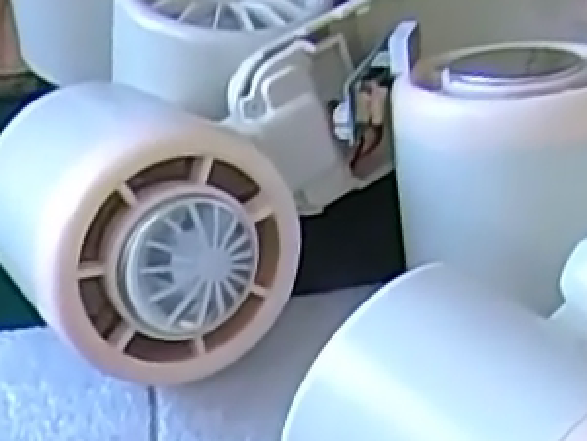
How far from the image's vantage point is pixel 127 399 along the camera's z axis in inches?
9.71

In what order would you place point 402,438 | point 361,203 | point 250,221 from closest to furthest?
point 402,438, point 250,221, point 361,203

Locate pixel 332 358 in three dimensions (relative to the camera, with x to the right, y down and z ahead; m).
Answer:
(0.007, 0.024, 0.203)

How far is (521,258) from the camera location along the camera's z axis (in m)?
0.22

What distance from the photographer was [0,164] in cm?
26.0

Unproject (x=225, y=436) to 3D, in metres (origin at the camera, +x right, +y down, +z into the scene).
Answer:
(-0.015, 0.046, 0.243)

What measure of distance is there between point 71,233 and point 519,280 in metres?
0.09

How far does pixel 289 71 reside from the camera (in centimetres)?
26.1

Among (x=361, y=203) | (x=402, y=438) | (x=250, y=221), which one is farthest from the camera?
(x=361, y=203)

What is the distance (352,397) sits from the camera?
201mm

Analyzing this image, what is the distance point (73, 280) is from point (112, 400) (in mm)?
33

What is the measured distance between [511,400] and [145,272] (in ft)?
0.33

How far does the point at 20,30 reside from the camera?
1.098 ft

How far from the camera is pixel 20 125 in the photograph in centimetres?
26.1

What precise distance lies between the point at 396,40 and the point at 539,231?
0.06 m

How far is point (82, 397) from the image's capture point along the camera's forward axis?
9.83 inches

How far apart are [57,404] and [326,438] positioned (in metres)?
0.07

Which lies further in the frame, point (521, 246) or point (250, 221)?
point (250, 221)

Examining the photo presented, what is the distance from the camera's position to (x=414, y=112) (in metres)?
0.25

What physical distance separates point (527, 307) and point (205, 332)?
0.07 meters

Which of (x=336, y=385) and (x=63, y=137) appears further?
(x=63, y=137)

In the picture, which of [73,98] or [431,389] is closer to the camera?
[431,389]

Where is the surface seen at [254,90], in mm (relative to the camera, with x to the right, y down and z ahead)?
(-9, -29, 259)
